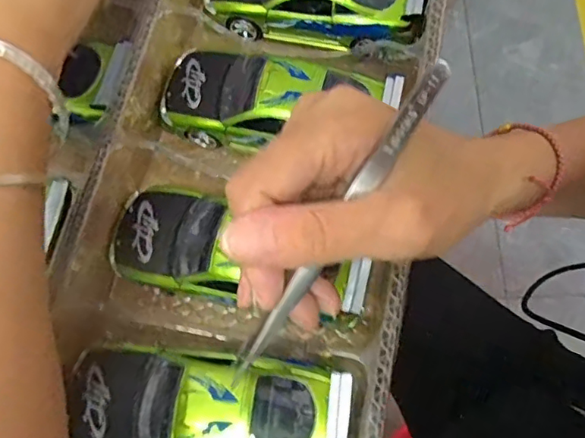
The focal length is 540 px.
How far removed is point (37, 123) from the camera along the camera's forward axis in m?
0.216

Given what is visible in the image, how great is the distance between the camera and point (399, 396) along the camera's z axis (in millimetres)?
532

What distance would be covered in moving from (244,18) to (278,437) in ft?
0.766

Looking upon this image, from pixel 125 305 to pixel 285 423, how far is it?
0.106m

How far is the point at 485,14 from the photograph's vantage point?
4.035ft

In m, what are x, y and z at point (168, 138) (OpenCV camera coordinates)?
(-0.070, -0.046, 0.315)

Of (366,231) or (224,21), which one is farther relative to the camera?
(224,21)

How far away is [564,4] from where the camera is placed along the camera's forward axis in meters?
1.230

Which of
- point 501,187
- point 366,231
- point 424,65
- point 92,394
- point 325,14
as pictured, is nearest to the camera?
point 366,231

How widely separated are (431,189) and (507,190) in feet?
0.161

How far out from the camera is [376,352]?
22.8cm

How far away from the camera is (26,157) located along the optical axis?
8.12 inches

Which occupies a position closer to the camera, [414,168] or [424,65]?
[414,168]

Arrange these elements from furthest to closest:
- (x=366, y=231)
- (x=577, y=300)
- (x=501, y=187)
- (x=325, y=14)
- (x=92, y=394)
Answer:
(x=577, y=300) > (x=325, y=14) > (x=92, y=394) > (x=501, y=187) > (x=366, y=231)

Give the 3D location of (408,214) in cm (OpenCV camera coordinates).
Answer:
(3.8, -0.1, 17.2)

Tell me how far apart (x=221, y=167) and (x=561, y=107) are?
3.375ft

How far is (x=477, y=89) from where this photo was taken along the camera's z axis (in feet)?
3.750

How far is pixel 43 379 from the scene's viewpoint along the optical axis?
18.6 centimetres

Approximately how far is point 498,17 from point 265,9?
109.9cm

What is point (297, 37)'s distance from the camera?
327 millimetres

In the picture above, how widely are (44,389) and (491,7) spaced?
1.304 m

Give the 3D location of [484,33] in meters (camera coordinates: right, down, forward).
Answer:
(0.444, -0.427, 1.216)

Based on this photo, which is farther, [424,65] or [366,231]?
[424,65]
